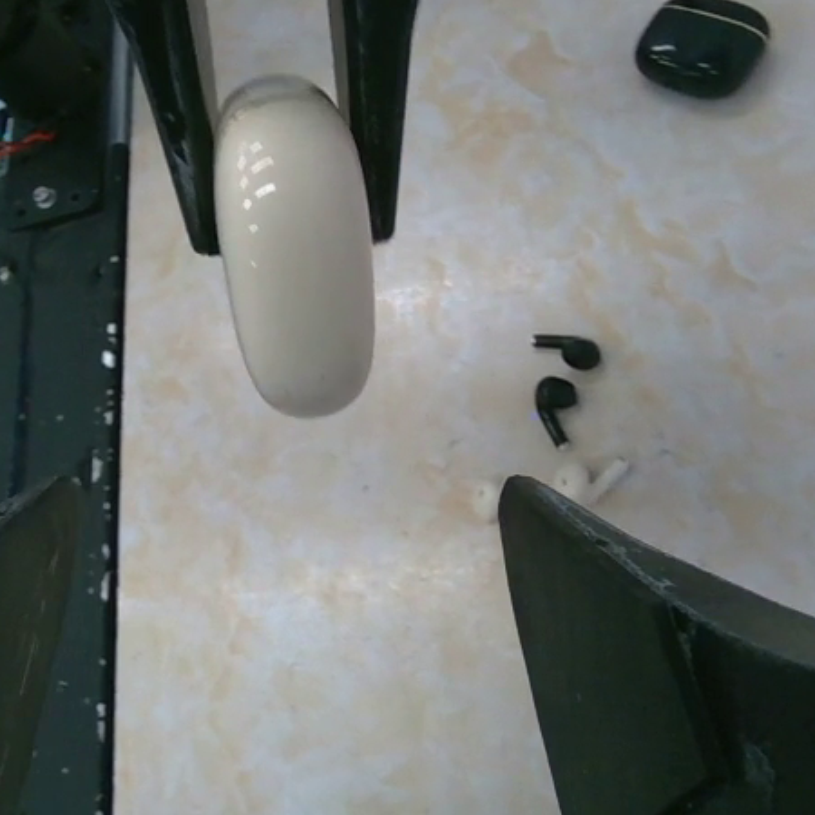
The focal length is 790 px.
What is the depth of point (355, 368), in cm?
12.3
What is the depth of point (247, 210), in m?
0.11
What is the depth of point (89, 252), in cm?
47.0
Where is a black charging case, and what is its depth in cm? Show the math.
Location: (701, 44)
Edge pixels: (649, 23), (756, 67)
Size in pixels = √((756 - 649)² + (67 - 23)²) = 116 px
Physical size ≈ 5.2 cm
Depth = focal length · physical size / size in pixels = 790 · 5.2 / 116 = 35.4 cm
